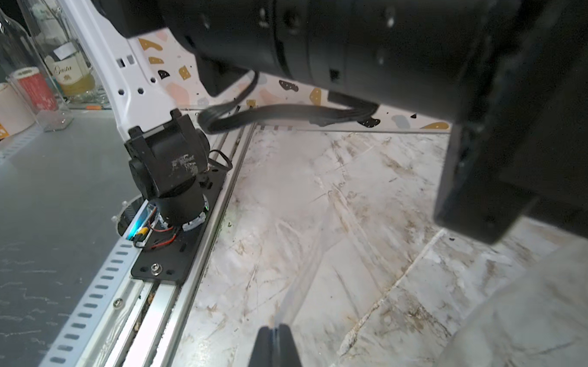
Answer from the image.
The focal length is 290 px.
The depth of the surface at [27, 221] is 0.42m.
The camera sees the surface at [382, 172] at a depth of 0.48m.
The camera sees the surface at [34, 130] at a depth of 0.60m.
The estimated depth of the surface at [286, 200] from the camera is 0.44m.
